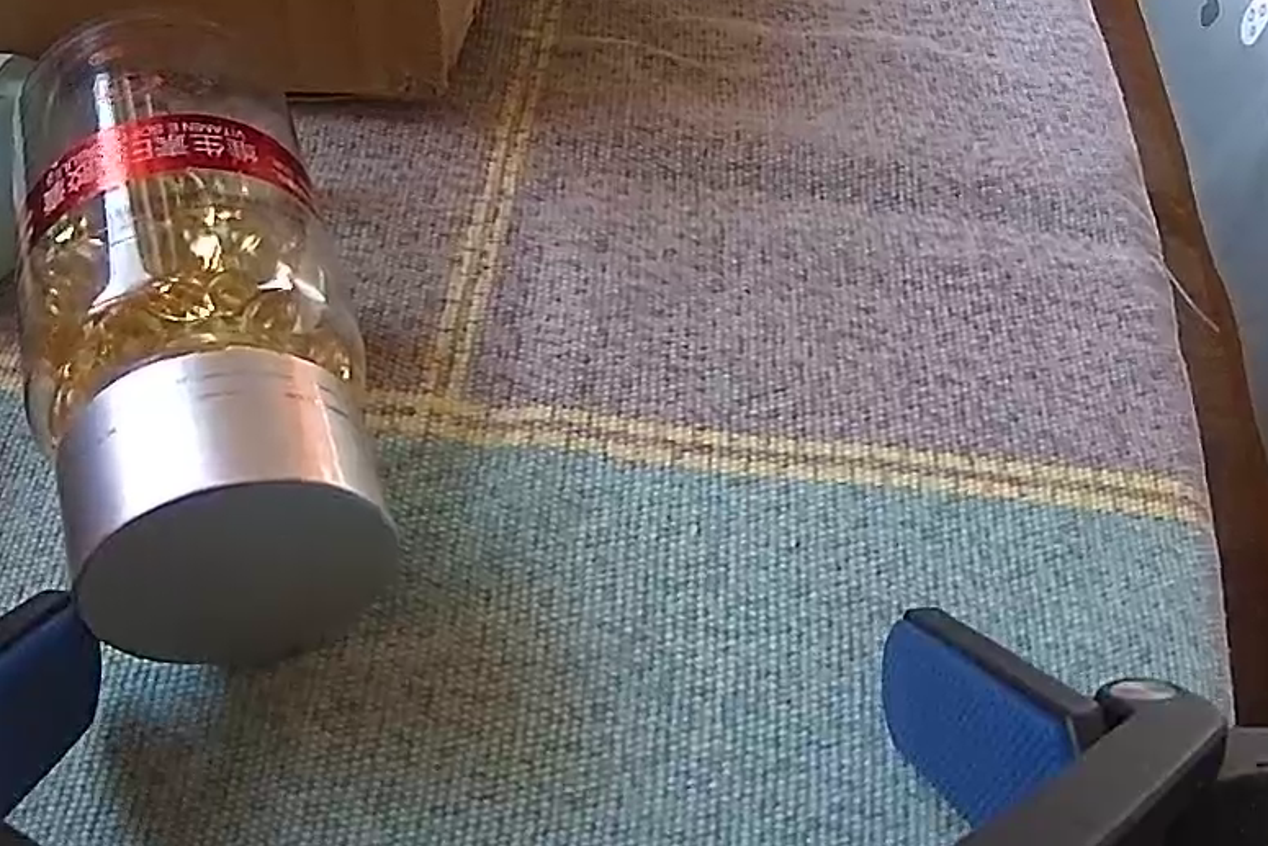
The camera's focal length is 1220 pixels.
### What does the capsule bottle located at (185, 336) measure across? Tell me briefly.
I'd put it at 1.7 inches.

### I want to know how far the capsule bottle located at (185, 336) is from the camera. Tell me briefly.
The camera is 5.6 inches from the capsule bottle located at (185, 336).

